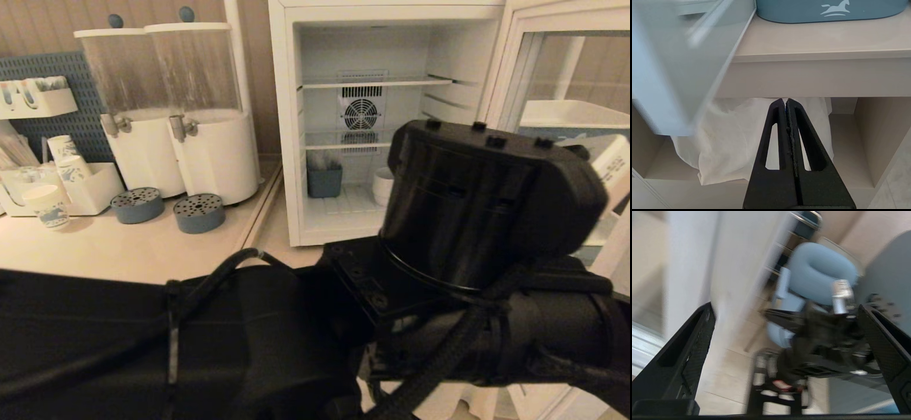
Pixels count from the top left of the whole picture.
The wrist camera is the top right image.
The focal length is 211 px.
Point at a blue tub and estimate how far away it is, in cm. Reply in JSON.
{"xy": [786, 12], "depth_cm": 42.2}
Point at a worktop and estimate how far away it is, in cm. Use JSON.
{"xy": [851, 42], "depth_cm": 36.2}
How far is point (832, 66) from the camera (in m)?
0.366
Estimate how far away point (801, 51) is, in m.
0.351
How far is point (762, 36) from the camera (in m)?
0.407
